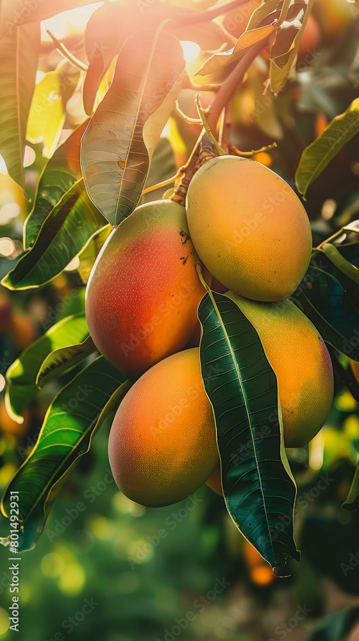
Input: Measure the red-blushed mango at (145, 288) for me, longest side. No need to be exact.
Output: Tip to tip, the red-blushed mango at (145, 288) measures about 0.12m.
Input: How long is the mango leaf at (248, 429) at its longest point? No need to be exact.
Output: In the real world, the longest dimension of the mango leaf at (248, 429) is about 0.16m.
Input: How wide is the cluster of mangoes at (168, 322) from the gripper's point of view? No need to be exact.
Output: In reality, the cluster of mangoes at (168, 322) is 0.16m wide.
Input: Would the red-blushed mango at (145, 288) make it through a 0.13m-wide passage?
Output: yes
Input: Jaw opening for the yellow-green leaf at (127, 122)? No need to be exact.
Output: The breadth of the yellow-green leaf at (127, 122) is about 0.04m.
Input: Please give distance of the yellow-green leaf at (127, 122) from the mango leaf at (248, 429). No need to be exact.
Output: distance from the yellow-green leaf at (127, 122) to the mango leaf at (248, 429) is roughly 0.20m
